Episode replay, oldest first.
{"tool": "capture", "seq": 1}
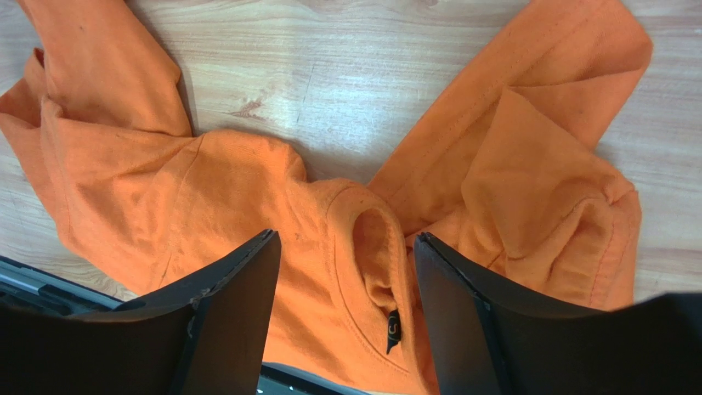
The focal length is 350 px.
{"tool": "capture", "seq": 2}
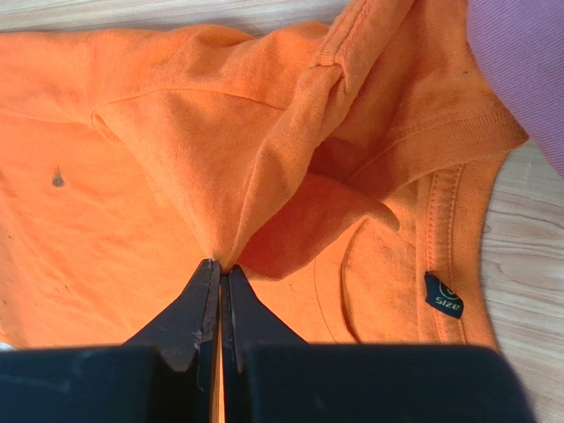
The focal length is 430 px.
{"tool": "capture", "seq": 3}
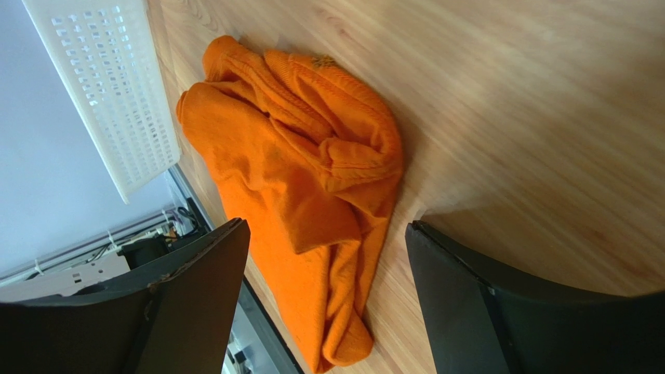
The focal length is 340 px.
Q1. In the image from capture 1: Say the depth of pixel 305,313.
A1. About 22.8 cm.

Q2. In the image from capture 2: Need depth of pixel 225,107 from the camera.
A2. Its depth is about 19.3 cm.

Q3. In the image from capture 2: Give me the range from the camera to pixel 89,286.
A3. Looks like 37.8 cm.

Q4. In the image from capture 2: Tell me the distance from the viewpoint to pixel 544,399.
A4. Approximately 21.7 cm.

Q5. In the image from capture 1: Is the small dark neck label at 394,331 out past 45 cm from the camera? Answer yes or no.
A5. no

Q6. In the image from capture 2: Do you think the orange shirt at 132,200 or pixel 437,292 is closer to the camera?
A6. Closer: pixel 437,292

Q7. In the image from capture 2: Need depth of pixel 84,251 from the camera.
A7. Pixel 84,251 sits about 36.0 cm away.

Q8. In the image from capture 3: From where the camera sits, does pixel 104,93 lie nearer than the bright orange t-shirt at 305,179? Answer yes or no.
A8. no

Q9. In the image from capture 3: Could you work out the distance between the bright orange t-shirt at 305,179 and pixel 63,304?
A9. I get 12.3 cm.

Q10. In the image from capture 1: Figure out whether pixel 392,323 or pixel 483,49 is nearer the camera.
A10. Pixel 483,49 sits closer.

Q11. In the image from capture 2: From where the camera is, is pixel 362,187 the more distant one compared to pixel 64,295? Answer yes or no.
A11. no

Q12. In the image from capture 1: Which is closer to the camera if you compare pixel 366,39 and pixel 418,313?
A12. I'd say pixel 366,39.

